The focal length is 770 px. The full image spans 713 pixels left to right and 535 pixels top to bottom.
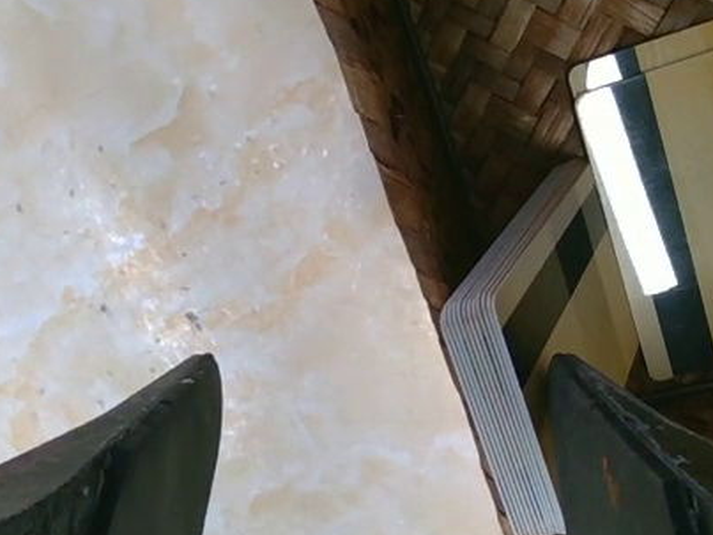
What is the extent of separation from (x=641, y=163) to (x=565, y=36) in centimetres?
3.9

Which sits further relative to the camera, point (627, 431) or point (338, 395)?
point (338, 395)

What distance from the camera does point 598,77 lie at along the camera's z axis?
0.635ft

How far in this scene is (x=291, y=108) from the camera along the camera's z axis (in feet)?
0.710

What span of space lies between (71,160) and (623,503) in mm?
194

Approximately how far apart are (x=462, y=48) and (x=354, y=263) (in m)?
0.069

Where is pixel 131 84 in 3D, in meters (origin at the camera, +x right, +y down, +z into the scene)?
(-0.064, -0.053, 0.223)

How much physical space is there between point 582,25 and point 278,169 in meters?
0.092

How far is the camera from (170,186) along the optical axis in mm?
232

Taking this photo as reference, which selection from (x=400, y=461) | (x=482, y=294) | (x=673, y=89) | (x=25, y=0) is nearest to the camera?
(x=482, y=294)

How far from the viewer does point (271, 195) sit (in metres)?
0.227

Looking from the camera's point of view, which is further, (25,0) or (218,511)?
(218,511)

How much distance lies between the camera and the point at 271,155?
8.75 inches

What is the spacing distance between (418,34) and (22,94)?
11.9cm

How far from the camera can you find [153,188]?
0.766ft

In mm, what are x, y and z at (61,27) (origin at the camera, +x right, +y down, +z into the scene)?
(-84, -68, 222)

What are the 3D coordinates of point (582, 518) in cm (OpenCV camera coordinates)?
(3.5, 3.9, 11.8)

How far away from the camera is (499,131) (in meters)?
0.205

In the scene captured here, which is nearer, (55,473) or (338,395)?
(55,473)

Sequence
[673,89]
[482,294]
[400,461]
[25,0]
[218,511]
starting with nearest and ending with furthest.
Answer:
[482,294]
[673,89]
[25,0]
[400,461]
[218,511]

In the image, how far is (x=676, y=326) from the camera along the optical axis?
211 millimetres

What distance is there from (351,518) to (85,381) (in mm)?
101

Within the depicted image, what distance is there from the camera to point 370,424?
24.8 cm
